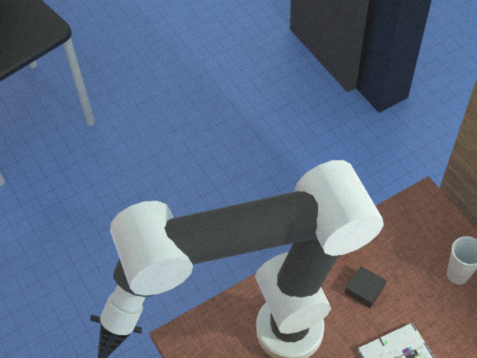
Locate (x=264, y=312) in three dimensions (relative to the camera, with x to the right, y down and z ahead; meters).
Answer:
(0.055, 0.275, 1.596)

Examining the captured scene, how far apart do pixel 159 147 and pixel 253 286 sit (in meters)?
1.14

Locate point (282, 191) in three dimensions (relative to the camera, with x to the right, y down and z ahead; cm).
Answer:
(14.9, 4.1, 259.6)

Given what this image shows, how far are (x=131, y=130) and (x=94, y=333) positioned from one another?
0.77 meters

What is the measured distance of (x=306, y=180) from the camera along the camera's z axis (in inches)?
49.11

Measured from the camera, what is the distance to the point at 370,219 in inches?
47.45

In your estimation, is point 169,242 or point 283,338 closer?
point 169,242

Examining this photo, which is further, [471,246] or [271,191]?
[271,191]

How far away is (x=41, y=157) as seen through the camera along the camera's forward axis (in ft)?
8.86

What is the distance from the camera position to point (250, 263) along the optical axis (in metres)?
2.45

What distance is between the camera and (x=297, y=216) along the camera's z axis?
1223 millimetres

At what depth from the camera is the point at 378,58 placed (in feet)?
8.52

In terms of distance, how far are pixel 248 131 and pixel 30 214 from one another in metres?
0.80

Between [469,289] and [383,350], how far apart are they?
9.66 inches

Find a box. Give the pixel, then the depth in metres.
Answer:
(365, 286), 1.630 metres

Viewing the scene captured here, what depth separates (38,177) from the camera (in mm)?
2653

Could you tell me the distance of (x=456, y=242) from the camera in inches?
62.91

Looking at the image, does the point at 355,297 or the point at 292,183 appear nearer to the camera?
the point at 355,297
